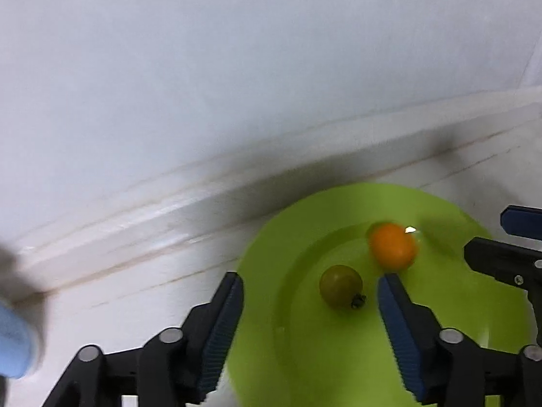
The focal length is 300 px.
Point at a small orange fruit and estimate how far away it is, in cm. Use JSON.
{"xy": [393, 246], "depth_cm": 19.8}
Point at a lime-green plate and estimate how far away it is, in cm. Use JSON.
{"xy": [315, 376], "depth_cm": 16.8}
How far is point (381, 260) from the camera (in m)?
0.20
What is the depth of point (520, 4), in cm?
19.5
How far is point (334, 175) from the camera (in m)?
0.25
